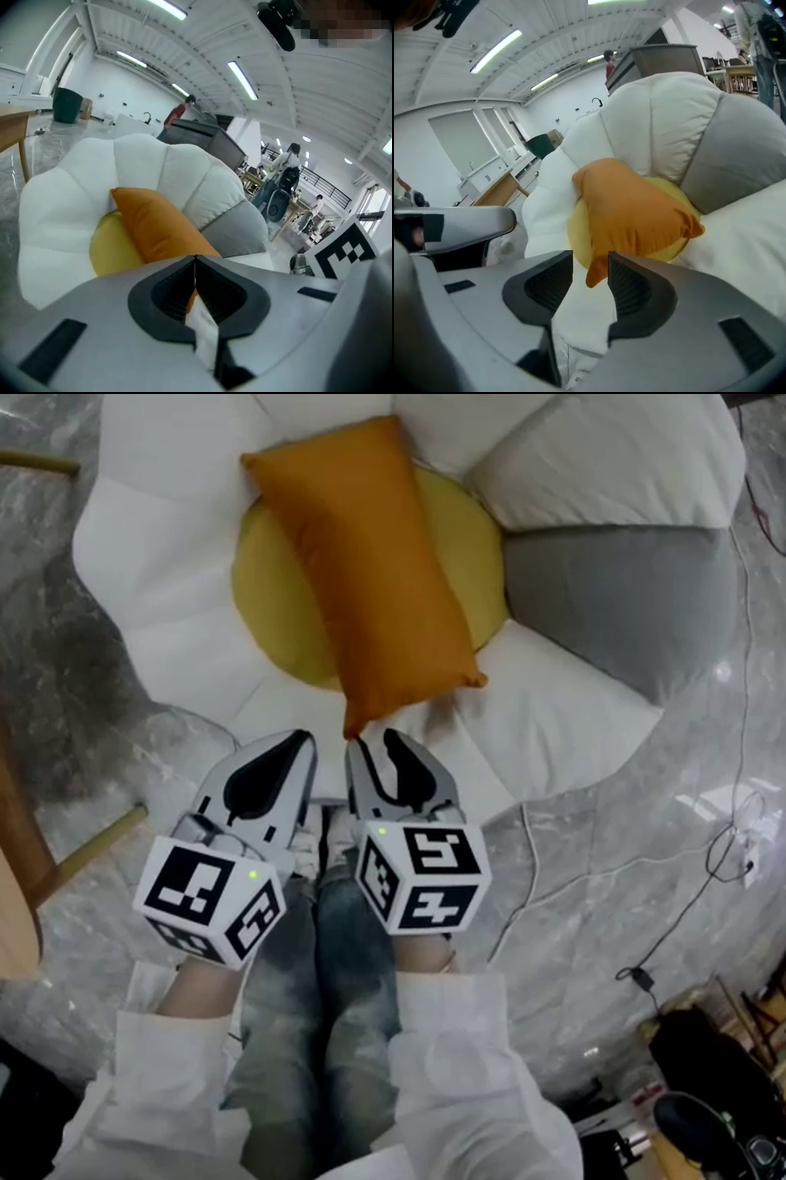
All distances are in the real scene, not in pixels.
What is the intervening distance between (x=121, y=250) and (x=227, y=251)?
0.37 meters

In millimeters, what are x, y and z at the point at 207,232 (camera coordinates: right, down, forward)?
(49, 162, 490)

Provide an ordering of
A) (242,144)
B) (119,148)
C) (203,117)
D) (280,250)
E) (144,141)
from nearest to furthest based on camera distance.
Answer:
(119,148) → (144,141) → (280,250) → (242,144) → (203,117)

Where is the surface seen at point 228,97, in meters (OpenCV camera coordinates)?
(1.081, -3.285, 3.083)

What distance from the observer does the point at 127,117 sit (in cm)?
174.5

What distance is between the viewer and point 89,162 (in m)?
0.28

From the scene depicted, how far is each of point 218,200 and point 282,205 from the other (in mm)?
1464

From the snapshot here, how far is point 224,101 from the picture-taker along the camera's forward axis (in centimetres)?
370.0

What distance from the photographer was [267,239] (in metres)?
0.43

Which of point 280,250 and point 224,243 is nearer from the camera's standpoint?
point 224,243

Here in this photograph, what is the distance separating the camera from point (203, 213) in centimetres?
50.8

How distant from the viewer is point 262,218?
0.49 metres

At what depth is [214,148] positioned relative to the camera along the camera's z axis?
2.569 feet

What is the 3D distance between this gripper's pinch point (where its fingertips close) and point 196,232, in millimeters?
169

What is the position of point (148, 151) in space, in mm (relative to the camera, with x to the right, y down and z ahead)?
(-207, -195, 464)

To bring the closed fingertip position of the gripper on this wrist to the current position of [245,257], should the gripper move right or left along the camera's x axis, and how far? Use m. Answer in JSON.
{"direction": "right", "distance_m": 0.186}

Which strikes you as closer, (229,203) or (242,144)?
(229,203)

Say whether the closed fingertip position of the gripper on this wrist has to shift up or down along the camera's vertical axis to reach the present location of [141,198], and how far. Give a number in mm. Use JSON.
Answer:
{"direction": "up", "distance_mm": 48}

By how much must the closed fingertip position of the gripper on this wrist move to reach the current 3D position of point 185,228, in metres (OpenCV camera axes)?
(-0.030, 0.019, 0.145)

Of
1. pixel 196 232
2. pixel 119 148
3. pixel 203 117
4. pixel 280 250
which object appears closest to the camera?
pixel 196 232

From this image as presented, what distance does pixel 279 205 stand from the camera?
4.769 feet

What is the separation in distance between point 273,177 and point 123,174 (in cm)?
180.9

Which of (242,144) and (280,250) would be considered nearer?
(280,250)

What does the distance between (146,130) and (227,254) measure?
257.5 centimetres

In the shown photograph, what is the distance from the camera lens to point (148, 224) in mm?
253

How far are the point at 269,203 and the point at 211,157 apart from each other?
1357 mm

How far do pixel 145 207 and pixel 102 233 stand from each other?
15.5 cm
